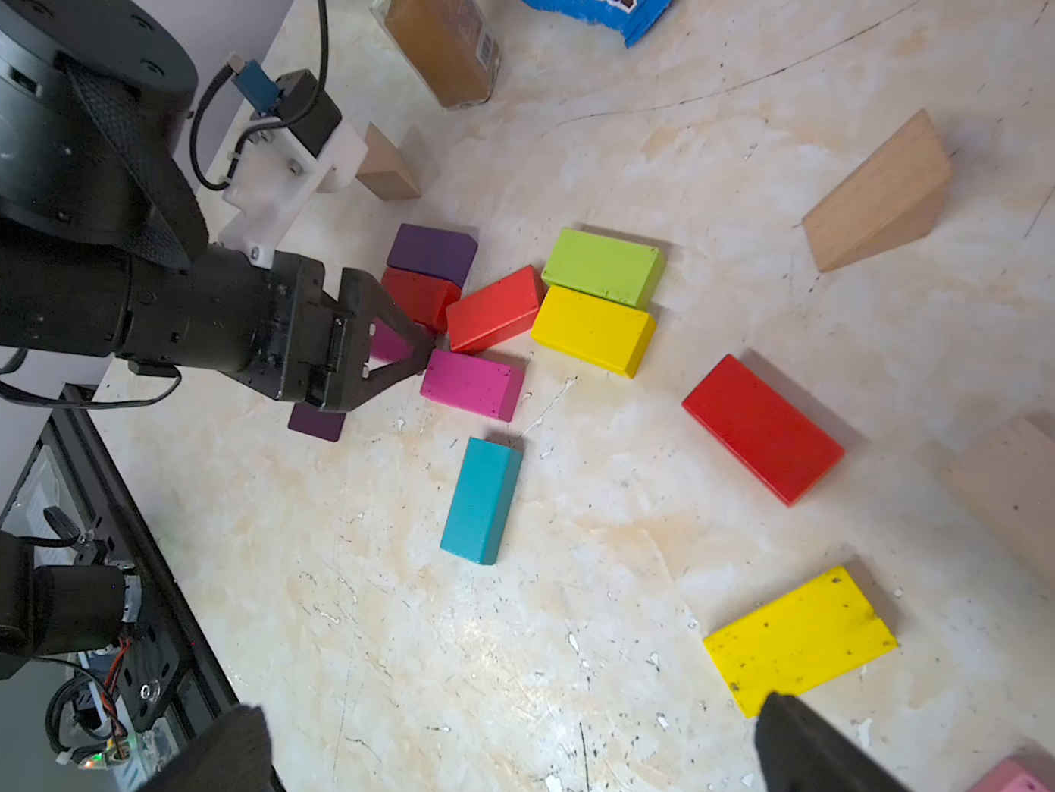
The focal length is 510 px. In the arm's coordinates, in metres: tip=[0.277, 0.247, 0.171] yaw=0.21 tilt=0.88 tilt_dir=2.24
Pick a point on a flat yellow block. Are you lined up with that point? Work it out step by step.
Flat yellow block: at (802, 638)
Where the gripper would land if lowered vertically: (679, 658)
Offset right in the picture: about 0.050 m
Offset up in the picture: about 0.011 m
Picture right, in the arm's axes = (cos(yaw), sin(yaw)) = (cos(0.21), sin(0.21)) = (0.978, 0.208)
Picture up, in the arm's axes = (-sin(yaw), cos(yaw)) = (-0.208, 0.978)
Move = offset right * picture right + offset up * picture up = 0.050 * (0.978, 0.208) + 0.011 * (-0.208, 0.978) = (0.047, 0.021) m
New position = tip + move = (0.277, 0.247) + (0.047, 0.021) = (0.324, 0.268) m
Length of the move = sqrt(0.047^2 + 0.021^2) = 0.051 m
Lined up (within 0.02 m)? 0.051 >= 0.02, so no
